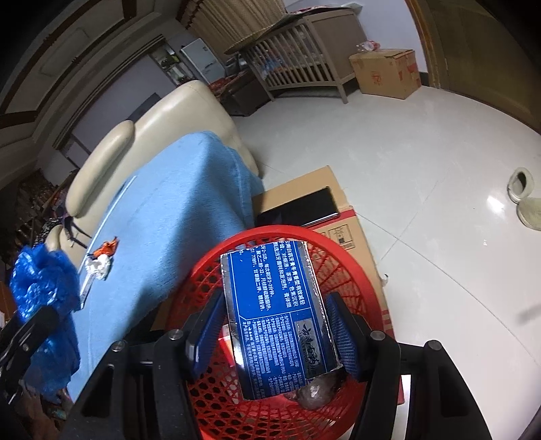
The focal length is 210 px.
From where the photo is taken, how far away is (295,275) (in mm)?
123

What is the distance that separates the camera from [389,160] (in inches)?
36.30

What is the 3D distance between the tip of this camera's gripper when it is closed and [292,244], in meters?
0.035

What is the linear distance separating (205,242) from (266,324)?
18.9 centimetres

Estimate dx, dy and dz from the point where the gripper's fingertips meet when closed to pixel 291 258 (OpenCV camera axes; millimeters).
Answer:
(10, -24, 1)

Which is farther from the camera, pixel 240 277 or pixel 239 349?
pixel 240 277

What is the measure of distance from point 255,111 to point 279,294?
2.819 meters

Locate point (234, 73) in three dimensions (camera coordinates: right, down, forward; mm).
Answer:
(-733, -3048, 2903)

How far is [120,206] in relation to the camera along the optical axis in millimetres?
588

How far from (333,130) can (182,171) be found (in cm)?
127.9

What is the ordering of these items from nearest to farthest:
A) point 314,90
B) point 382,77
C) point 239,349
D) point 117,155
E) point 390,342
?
1. point 390,342
2. point 239,349
3. point 117,155
4. point 382,77
5. point 314,90

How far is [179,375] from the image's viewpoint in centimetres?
5.4

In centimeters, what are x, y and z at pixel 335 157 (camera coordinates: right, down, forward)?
(36.7, -48.3, 113.1)

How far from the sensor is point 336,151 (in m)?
1.155

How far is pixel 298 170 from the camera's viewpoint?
48.26 inches

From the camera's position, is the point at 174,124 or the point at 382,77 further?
the point at 382,77

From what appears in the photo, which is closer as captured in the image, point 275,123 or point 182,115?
point 182,115

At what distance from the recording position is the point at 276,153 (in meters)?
1.467

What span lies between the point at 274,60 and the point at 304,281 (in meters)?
2.354

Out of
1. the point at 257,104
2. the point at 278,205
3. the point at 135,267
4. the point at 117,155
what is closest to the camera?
the point at 135,267

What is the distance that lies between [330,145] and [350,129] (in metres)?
0.220

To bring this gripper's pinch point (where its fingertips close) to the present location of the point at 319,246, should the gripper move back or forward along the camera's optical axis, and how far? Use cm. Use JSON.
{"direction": "forward", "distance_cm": 6.1}

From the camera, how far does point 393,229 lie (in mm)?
737

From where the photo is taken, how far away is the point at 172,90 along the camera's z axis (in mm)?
3349

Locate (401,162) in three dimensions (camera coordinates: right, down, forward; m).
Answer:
(0.660, -0.390, 0.877)

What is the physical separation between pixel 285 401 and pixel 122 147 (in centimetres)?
100.8

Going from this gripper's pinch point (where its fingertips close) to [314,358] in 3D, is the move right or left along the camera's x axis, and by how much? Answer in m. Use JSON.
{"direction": "right", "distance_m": 0.021}
